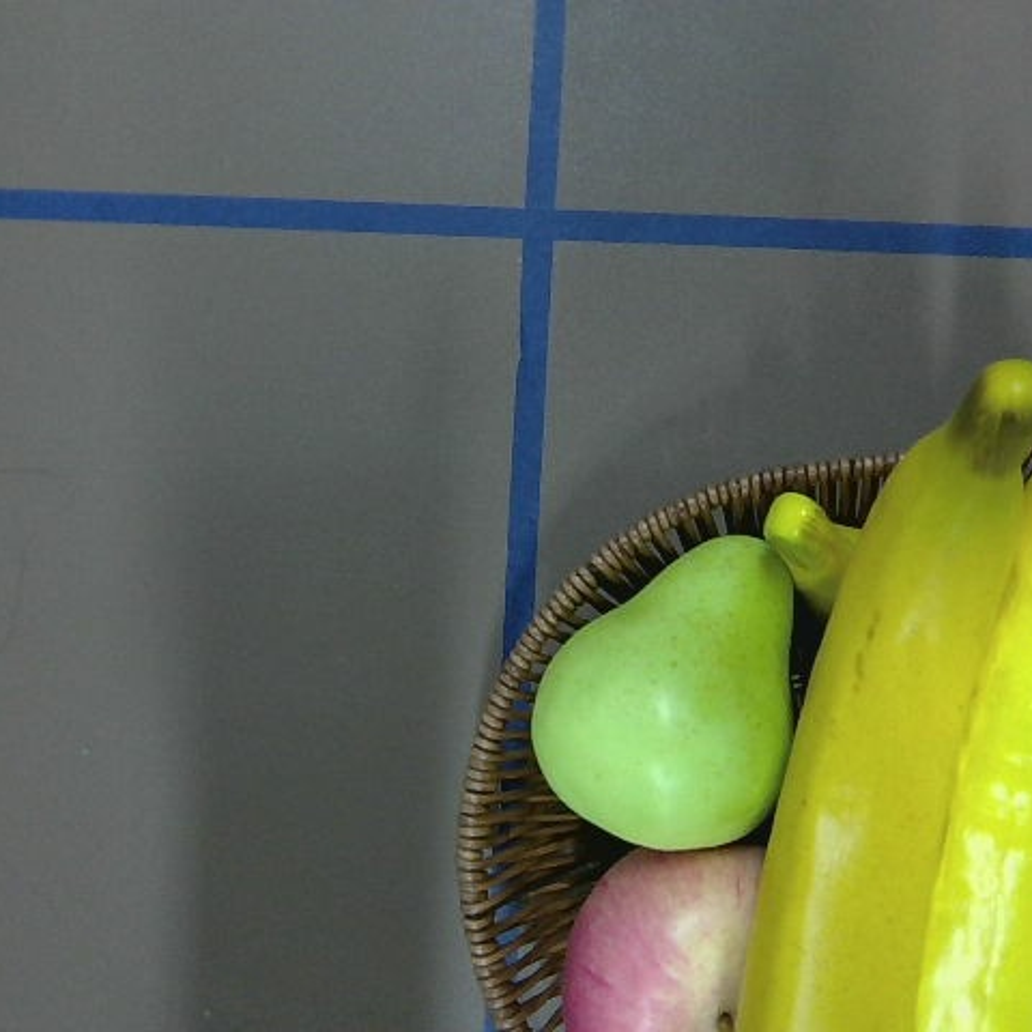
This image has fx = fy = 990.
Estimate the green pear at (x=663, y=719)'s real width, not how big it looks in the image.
2.7 inches
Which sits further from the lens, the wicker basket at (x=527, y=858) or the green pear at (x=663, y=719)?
The wicker basket
